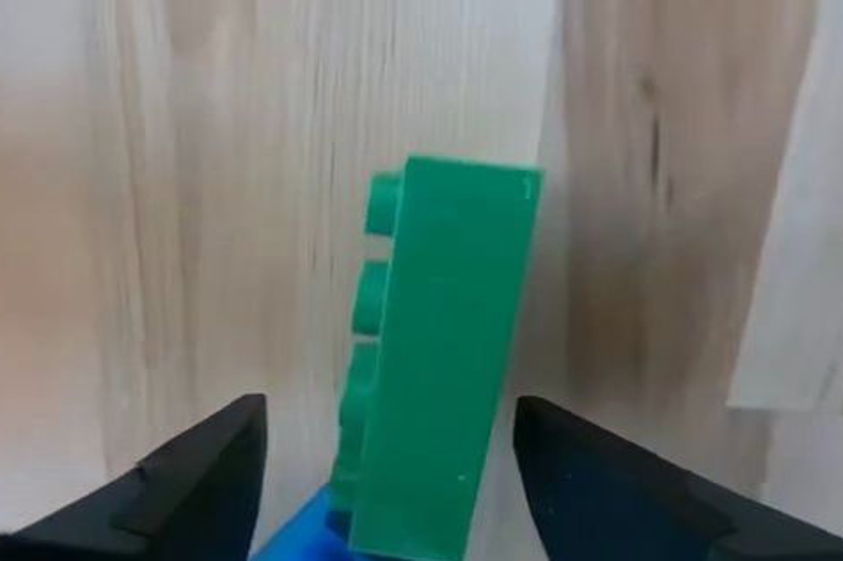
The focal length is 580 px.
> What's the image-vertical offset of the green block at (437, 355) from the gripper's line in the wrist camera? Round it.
2 cm up
